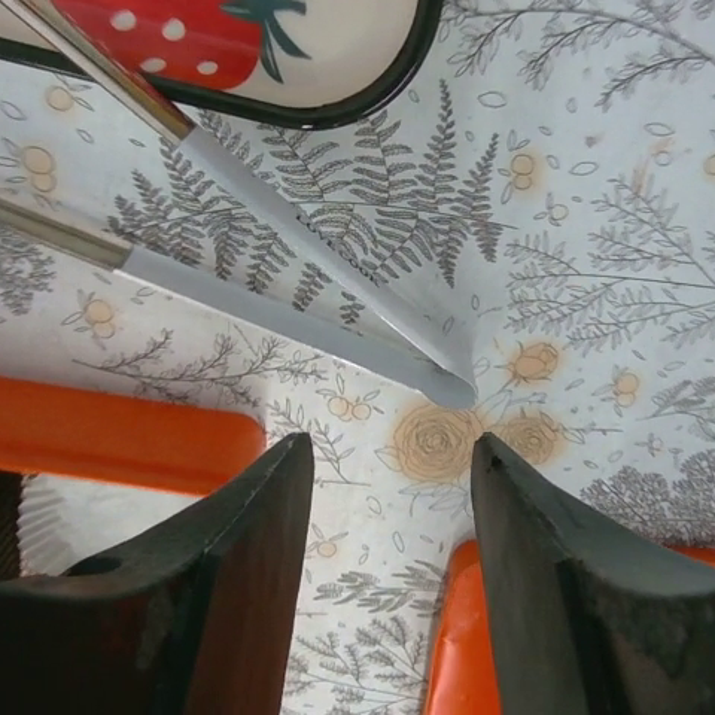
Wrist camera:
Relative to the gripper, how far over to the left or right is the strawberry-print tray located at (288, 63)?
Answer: Approximately 36 mm left.
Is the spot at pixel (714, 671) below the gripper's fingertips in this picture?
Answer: Yes.
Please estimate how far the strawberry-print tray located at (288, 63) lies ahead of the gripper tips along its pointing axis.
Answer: I'd say 144 mm.
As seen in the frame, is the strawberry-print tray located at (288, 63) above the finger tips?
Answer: Yes.
